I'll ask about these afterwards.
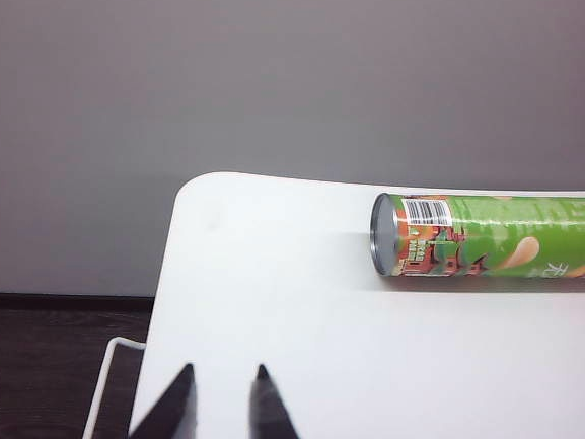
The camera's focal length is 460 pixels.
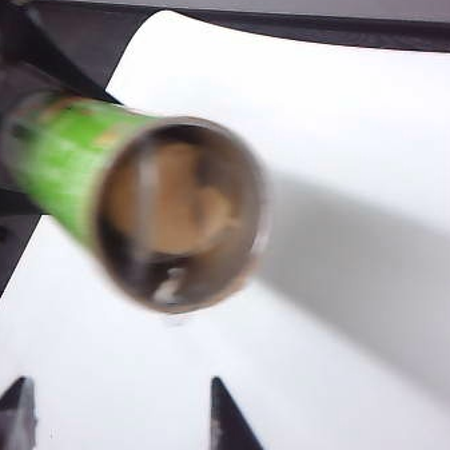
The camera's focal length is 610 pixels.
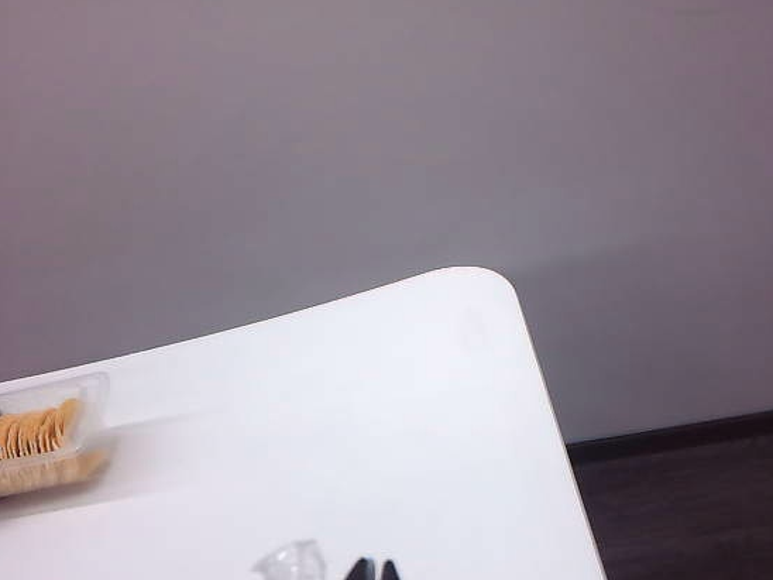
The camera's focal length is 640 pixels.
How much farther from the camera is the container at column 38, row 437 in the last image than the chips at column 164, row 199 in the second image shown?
14.8 cm
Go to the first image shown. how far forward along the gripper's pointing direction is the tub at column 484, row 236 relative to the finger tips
21.8 cm
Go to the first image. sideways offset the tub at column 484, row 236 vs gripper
right 16.4 cm
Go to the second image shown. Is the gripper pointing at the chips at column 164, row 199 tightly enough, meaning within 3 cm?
no
